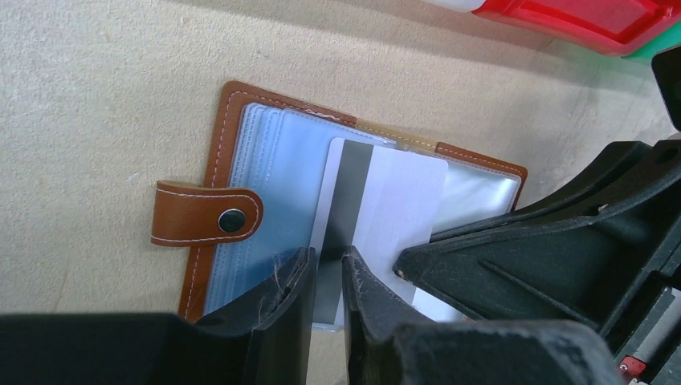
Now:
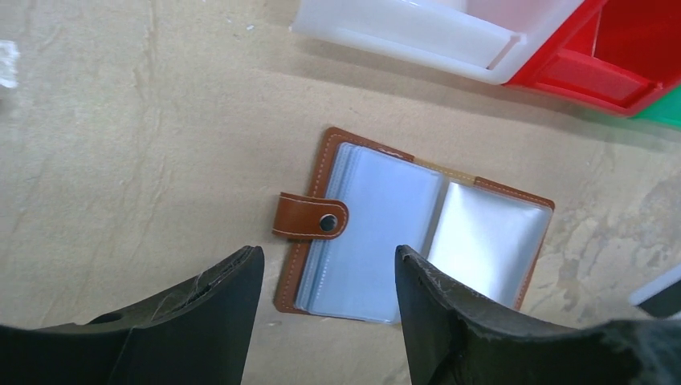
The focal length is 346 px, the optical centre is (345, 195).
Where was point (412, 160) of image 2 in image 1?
[354, 123]
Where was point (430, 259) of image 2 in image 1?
[381, 248]
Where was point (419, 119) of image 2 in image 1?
[361, 65]
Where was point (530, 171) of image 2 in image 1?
[504, 127]
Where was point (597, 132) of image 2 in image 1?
[581, 76]
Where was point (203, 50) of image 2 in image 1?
out of view
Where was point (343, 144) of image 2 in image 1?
[250, 106]
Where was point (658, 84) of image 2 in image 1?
[668, 10]
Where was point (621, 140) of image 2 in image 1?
[606, 85]
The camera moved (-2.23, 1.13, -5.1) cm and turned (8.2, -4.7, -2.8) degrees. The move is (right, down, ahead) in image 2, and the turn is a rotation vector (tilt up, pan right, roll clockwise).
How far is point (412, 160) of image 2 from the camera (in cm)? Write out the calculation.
In image 1: (354, 123)
Lens distortion: small
Without the rotation = (354, 123) rotated by (-8.2, 4.7, 2.8) degrees = (384, 174)
Shift in x = 384 − 412 = -28 px
Pixels from centre = 384 − 345 = 39 px
Depth = (focal length × move right − pixels from centre × move ahead) ÷ shift = (346 × (-2.23) − 39 × (-5.1)) ÷ (-28) = (-771.58 − (-198.9)) ÷ (-28) = -572.68 ÷ (-28) = 20.5 cm
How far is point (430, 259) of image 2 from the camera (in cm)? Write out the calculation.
In image 1: (381, 248)
Lens distortion: small
Without the rotation = (381, 248) rotated by (-8.2, 4.7, 2.8) degrees = (408, 304)
Shift in y = 304 − 259 = 45 px
Pixels from centre = 304 − 195 = 109 px
Depth = (focal length × move down − pixels from centre × move ahead) ÷ shift = (346 × 1.13 − 109 × (-5.1)) ÷ 45 = (390.98 − (-555.9)) ÷ 45 = 946.88 ÷ 45 = 21.0 cm
